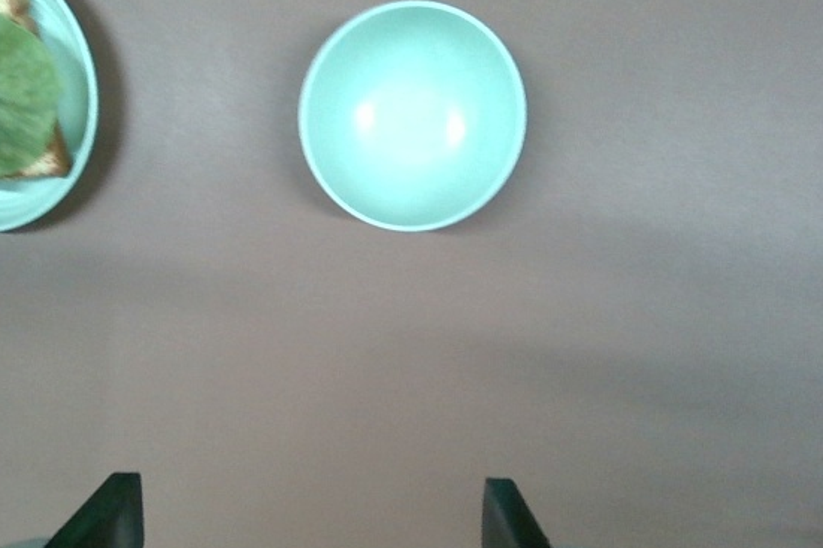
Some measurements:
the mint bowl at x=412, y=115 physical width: 13.8 centimetres
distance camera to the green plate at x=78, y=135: 41.2 centimetres
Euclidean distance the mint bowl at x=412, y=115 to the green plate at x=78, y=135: 23.8 centimetres
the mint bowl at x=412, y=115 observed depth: 39.0 centimetres
